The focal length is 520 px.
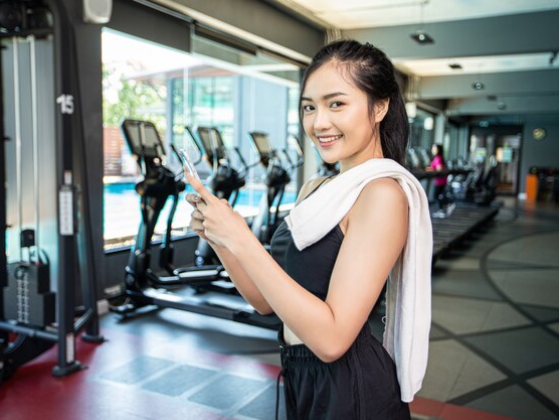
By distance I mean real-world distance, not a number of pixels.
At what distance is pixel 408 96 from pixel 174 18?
7.80 meters

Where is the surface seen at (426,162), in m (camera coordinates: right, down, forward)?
(3.07, -0.98, 10.88)

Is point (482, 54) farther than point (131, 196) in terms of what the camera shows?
Yes

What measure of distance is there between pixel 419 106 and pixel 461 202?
3.25 metres

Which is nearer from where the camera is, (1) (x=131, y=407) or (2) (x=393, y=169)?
(2) (x=393, y=169)

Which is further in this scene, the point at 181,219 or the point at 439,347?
the point at 181,219

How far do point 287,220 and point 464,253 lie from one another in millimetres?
7253

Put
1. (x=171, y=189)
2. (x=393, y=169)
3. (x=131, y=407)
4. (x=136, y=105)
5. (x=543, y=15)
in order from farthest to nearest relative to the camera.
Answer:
(x=543, y=15), (x=136, y=105), (x=171, y=189), (x=131, y=407), (x=393, y=169)

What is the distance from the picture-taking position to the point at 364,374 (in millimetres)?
1067

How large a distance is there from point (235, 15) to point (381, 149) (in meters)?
5.31

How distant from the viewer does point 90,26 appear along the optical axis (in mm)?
4390

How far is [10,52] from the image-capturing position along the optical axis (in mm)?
3918

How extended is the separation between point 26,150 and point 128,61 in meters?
1.86

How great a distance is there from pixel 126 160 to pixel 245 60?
267 cm

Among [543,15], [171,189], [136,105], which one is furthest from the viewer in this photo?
[543,15]

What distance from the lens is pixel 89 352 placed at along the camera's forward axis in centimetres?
367

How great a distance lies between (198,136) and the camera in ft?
16.9

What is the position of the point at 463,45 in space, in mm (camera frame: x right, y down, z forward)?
(2690, -2389, 7615)

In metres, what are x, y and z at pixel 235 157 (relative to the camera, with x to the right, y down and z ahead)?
(-0.72, -0.86, 8.68)

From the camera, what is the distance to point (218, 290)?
4748mm

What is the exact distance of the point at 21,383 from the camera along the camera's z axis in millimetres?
3164

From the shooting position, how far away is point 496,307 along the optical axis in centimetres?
497

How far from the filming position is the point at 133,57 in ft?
18.1
